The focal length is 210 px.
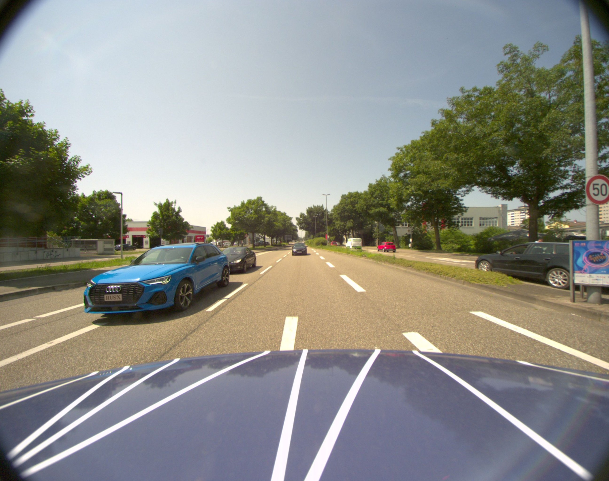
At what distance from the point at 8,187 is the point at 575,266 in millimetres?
18511

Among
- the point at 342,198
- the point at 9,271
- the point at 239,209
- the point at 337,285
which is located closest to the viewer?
the point at 337,285

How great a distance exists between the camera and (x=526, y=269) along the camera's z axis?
285 inches

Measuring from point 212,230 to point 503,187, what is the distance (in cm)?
5712

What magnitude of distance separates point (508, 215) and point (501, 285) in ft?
289

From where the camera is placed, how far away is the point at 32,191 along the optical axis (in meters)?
9.59

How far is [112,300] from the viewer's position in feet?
13.6

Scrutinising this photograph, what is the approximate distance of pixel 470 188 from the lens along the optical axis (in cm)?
2287

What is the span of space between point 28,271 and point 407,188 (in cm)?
3167

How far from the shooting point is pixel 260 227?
46.7 meters

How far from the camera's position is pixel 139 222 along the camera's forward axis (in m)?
55.0

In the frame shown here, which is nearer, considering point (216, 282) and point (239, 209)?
point (216, 282)

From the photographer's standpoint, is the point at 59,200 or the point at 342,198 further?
the point at 342,198

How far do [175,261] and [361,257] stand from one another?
1423 centimetres

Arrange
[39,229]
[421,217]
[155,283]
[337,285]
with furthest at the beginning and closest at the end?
[421,217] > [39,229] > [337,285] > [155,283]

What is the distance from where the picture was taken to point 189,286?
529cm

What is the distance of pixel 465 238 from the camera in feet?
137

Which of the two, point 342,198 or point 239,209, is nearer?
point 239,209

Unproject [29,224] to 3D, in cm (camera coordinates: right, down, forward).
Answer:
(-1221, -80, 947)

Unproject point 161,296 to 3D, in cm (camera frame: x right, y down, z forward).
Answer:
(-295, 109, 437)

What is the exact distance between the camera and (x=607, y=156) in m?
11.7

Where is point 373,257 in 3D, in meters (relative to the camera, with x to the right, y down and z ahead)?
(5.08, 1.07, 16.11)

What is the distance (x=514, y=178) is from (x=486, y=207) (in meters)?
69.7
